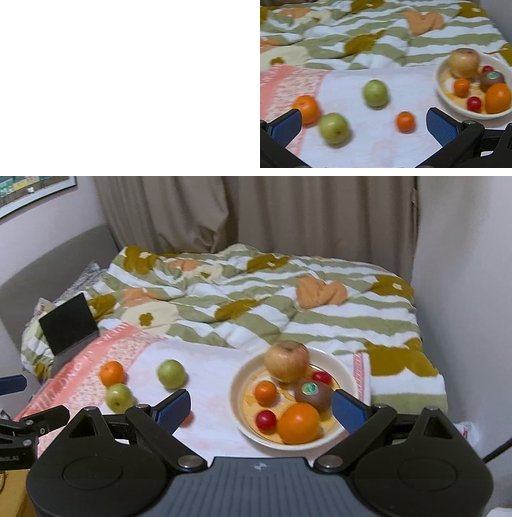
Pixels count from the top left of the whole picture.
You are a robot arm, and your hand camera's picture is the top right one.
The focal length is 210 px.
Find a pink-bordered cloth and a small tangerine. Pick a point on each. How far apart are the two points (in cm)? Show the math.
Pink-bordered cloth: at (353, 151), depth ≈ 33.9 cm
Small tangerine: at (405, 121), depth ≈ 34.7 cm
Gap in the image plane ≈ 10.3 cm
Depth gap = 34.7 - 33.9 = 0.8 cm
Distance = √(gap in the image plane² + depth gap²) = √(10.3² + 0.8²) = 10.3 cm
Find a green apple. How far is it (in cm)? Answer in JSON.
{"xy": [333, 127], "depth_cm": 33.4}
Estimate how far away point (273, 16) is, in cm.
111.8
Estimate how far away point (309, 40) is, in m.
1.008
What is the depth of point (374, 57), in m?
0.782
